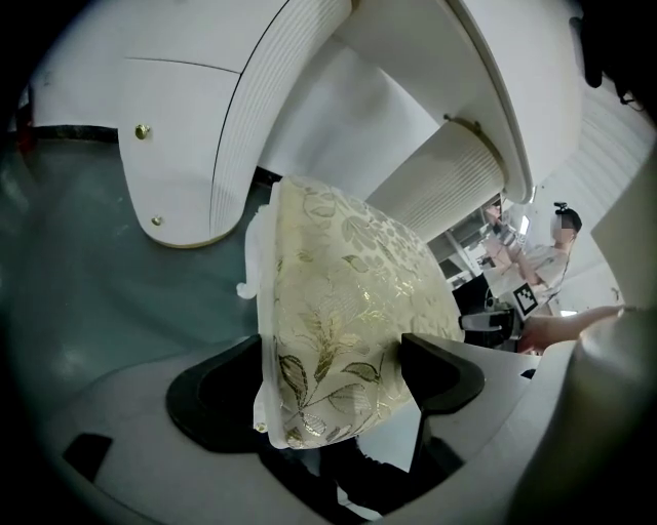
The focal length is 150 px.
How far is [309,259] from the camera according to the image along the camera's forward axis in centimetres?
10.5

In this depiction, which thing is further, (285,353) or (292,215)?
(292,215)

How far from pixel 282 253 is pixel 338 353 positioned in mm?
72

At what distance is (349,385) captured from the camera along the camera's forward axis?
7.8 centimetres

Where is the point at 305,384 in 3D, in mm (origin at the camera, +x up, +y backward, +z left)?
(-63, -68, 13)

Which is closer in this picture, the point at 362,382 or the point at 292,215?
the point at 362,382

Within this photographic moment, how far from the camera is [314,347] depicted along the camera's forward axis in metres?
0.079

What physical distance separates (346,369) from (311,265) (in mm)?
70

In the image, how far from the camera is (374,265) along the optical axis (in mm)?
128

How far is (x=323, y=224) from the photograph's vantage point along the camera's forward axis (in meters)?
0.125

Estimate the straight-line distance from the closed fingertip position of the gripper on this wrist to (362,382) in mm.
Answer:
38

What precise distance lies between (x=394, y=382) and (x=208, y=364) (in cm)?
11.3

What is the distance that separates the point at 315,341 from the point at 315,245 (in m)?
0.065

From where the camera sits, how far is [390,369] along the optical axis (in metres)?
0.092

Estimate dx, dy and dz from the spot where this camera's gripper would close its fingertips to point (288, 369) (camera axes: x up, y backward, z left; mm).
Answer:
(-2, 41, 29)

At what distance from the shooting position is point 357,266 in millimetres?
119

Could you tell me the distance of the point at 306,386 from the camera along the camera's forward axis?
68mm

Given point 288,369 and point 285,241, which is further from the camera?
point 285,241

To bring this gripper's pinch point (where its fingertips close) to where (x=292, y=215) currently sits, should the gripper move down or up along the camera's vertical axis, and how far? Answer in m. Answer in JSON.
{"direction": "up", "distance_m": 0.090}

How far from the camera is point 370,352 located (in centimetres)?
9.2

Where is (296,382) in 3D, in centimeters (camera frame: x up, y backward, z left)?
(-6.2, -6.6, 1.8)

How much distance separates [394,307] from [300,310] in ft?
0.248

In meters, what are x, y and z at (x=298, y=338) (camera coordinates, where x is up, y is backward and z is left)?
(-0.042, -0.078, 0.018)

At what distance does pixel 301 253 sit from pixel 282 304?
3.7 cm
